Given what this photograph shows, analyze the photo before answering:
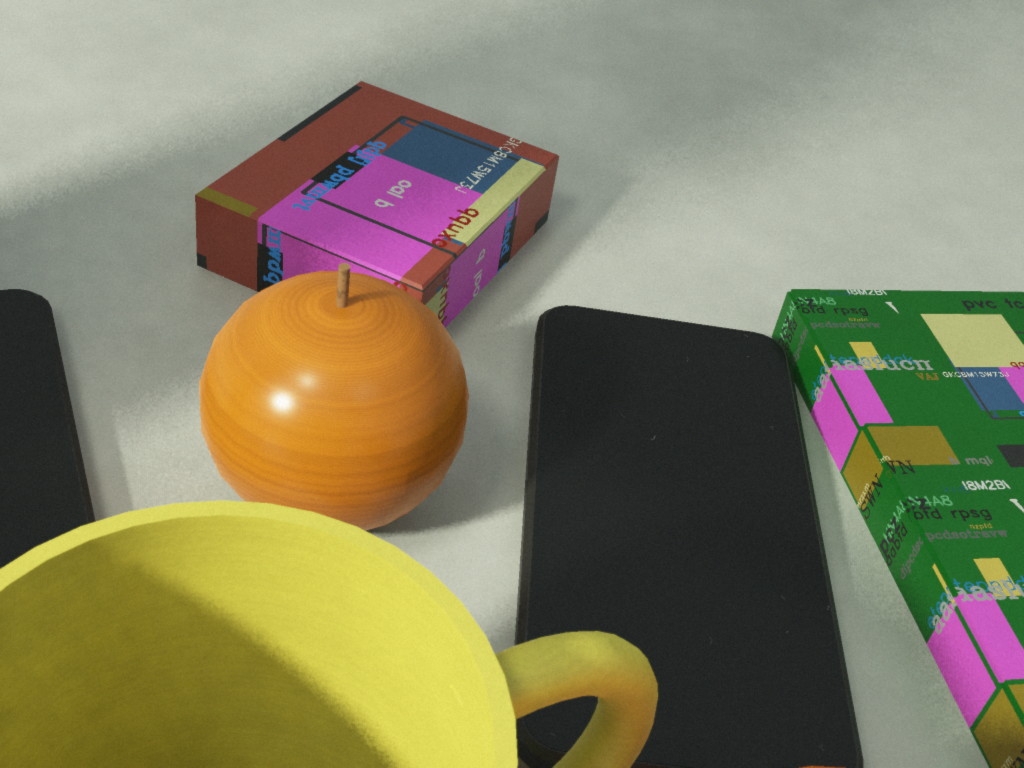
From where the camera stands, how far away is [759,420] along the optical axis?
336mm

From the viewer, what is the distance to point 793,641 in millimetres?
280

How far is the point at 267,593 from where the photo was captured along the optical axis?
0.650 feet

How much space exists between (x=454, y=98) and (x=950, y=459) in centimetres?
23.4

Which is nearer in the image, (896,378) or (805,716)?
(805,716)

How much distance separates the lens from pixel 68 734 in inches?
7.94

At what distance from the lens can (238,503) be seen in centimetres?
18.8

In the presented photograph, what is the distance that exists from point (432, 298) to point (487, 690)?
0.603 ft

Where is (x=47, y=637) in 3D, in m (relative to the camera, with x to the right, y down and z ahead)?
(-0.068, 0.037, 0.184)

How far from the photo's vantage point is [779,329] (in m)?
0.374

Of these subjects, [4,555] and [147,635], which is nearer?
[147,635]

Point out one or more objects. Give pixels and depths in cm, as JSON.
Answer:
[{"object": "phone", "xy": [681, 541], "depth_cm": 29.8}]

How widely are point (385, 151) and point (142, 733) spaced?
0.212m

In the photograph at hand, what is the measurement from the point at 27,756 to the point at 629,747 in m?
0.097

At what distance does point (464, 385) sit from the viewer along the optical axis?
0.284m

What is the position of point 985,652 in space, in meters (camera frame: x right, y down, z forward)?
(0.103, 0.059, 0.273)

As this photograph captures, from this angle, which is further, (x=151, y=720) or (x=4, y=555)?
(x=4, y=555)

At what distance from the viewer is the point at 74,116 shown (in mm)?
419
